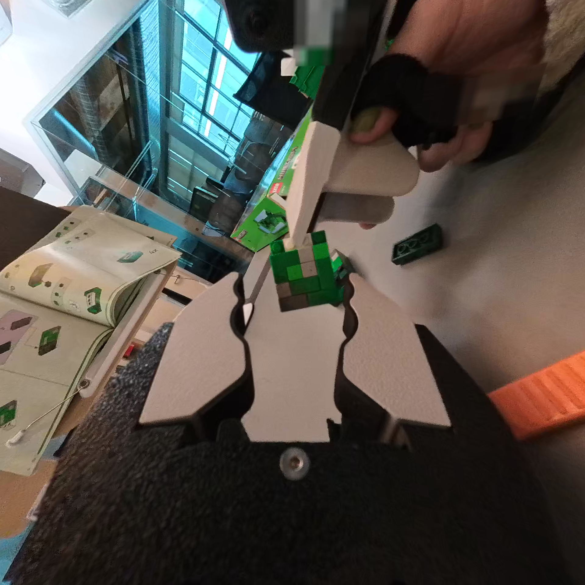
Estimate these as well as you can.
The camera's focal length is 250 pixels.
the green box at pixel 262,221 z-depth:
0.468 metres
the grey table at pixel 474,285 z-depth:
0.125 metres
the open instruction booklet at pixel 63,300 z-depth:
0.344 metres
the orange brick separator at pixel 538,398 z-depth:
0.083 metres
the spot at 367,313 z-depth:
0.097 metres
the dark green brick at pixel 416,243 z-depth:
0.161 metres
